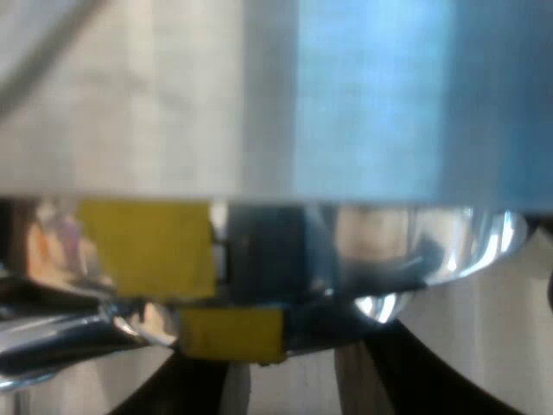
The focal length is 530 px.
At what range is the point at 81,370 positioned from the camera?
13.09 inches

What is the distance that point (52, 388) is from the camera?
31.8 centimetres
